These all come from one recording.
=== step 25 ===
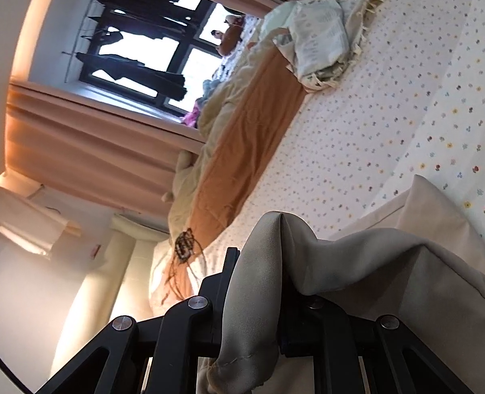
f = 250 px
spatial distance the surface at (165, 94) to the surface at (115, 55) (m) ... 0.60
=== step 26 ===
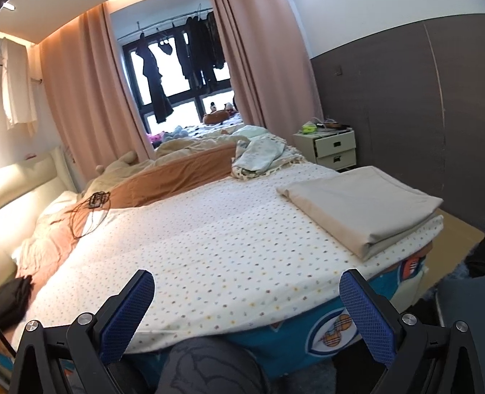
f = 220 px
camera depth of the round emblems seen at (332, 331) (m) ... 0.41
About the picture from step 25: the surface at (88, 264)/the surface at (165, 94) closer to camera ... surface at (88, 264)
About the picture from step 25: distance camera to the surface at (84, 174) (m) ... 1.69
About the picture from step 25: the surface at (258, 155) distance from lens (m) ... 0.85
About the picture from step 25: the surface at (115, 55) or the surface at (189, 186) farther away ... surface at (115, 55)
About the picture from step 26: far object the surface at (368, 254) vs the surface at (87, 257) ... surface at (87, 257)
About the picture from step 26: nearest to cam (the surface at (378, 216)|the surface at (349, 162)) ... surface at (378, 216)
